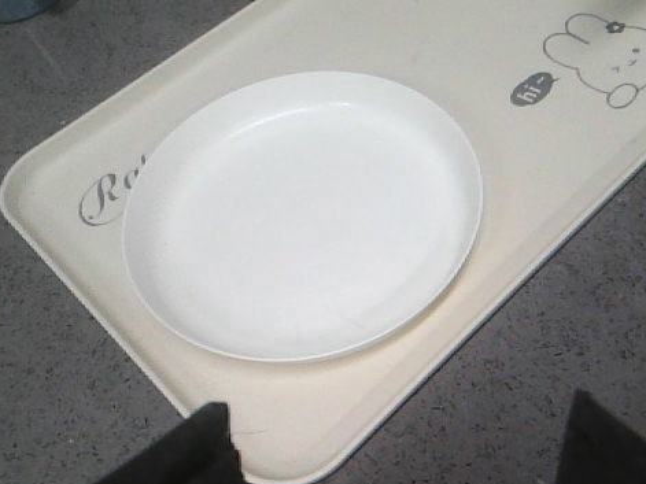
### I'm wondering how far the tray at pixel 565,92 is from the plate at pixel 303,215.
roughly 17 centimetres

### Hey, how wide's the plate?
roughly 19 centimetres

### Work out how far the tray is from the camera's viewpoint.
roughly 39 centimetres

